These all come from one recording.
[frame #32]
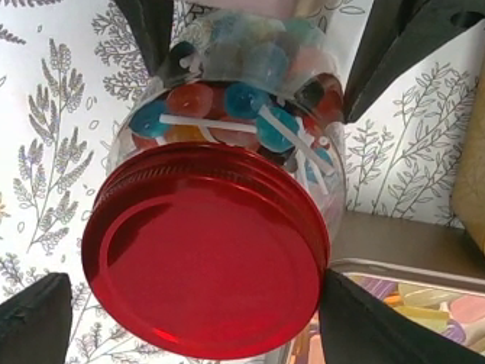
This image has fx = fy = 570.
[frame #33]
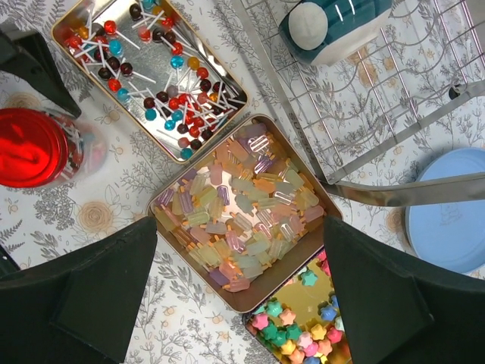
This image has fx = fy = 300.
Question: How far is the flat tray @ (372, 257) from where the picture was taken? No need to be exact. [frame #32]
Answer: 0.23 m.

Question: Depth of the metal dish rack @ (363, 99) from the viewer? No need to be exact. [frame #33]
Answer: 0.42 m.

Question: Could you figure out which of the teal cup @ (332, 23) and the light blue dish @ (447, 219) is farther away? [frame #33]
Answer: The light blue dish.

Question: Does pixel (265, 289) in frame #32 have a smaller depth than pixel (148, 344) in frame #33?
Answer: Yes.

